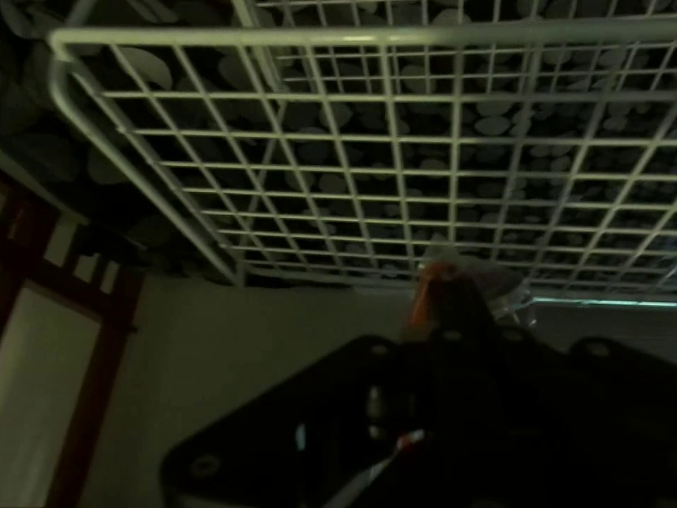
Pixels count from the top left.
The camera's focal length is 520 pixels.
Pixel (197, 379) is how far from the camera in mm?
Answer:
1322
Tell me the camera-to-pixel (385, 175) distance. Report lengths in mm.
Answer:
266
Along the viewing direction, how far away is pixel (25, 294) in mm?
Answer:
1232
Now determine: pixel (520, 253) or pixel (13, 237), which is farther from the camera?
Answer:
pixel (13, 237)
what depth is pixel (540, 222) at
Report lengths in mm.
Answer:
288
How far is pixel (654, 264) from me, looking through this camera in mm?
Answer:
314
